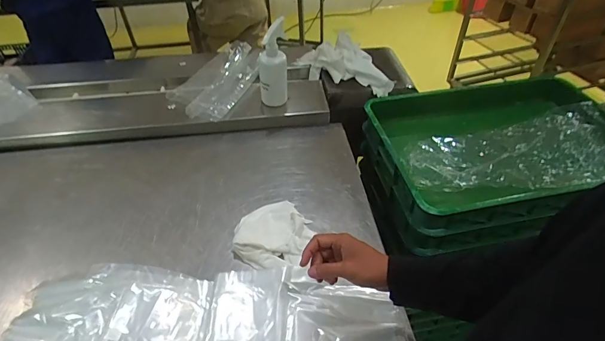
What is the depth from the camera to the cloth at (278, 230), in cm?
71.9
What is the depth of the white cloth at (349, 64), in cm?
113.5
